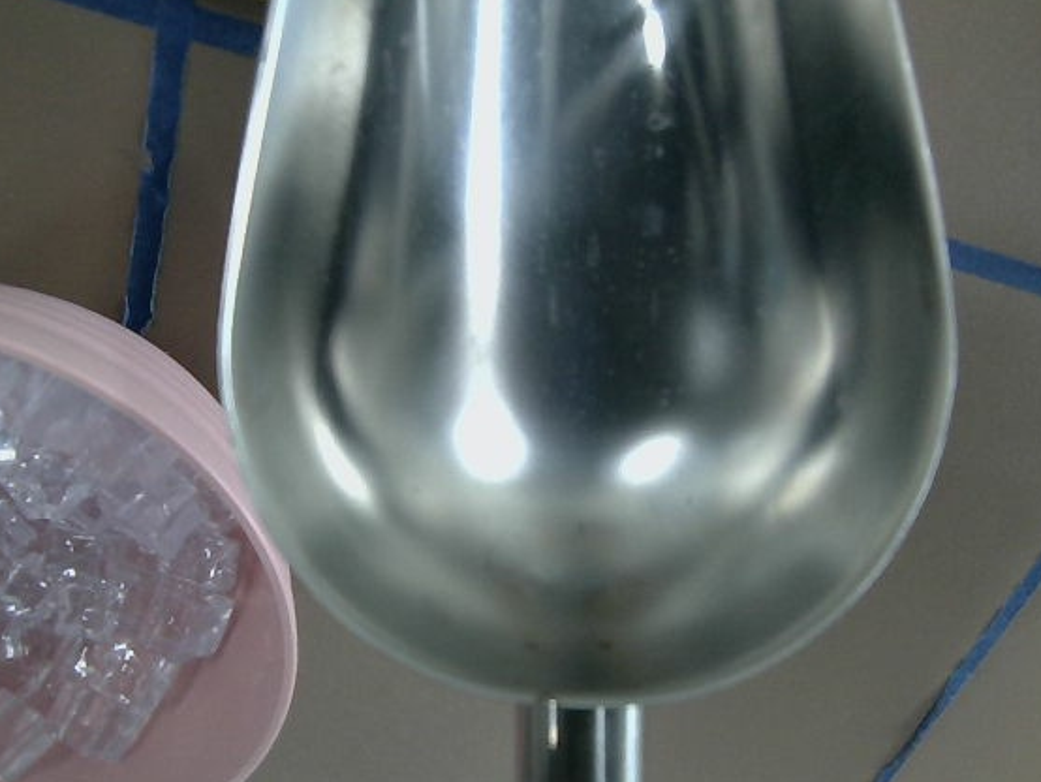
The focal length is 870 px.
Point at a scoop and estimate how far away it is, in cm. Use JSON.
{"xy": [589, 348], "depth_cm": 12.8}
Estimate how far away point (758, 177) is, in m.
0.142
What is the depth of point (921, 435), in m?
0.145
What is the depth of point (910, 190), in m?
0.165
